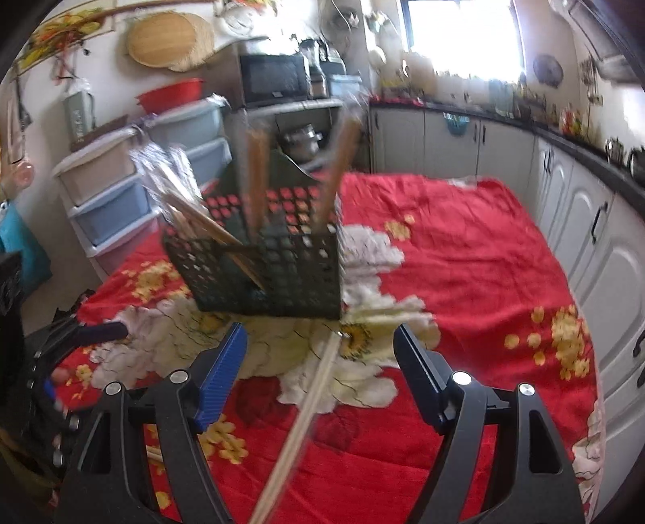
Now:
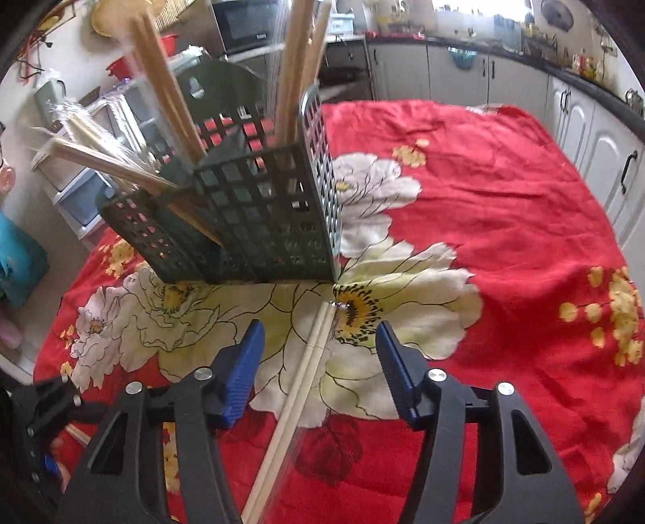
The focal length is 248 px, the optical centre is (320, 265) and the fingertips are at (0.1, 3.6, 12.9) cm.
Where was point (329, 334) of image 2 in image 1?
[336, 353]
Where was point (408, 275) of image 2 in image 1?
[391, 317]
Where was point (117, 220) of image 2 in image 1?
[177, 256]
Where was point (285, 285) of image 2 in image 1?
[305, 319]
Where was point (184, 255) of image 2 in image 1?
[229, 291]
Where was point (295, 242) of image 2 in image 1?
[317, 291]
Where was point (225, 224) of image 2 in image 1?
[272, 274]
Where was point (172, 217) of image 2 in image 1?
[230, 263]
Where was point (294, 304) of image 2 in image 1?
[311, 333]
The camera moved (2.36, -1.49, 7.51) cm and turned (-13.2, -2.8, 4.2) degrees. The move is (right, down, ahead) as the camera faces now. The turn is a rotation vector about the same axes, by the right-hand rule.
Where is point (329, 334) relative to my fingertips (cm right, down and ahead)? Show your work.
In image 1: (336, 353)
Lens distortion: too large to triangulate
Estimated depth ≈ 14.6 cm
Right of the camera ≈ 0.6 cm
Down from the camera ≈ 4.2 cm
Offset = (right, down, depth) − fingertips = (0.6, 4.2, 14.6) − (0.1, 3.6, 12.9) = (0.5, 0.6, 1.7) cm
Would the fingertips close on that exact spot? maybe
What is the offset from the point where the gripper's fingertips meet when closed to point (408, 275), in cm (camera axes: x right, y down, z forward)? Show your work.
In image 1: (391, 317)
Lens distortion: too large to triangulate
Estimated depth ≈ 15.0 cm
Right of the camera ≈ 5.6 cm
Down from the camera ≈ 0.6 cm
Offset = (right, down, depth) − fingertips = (5.6, 0.6, 15.0) − (0.1, 3.6, 12.9) = (5.5, -3.0, 2.1) cm
Would the fingertips close on that exact spot? no
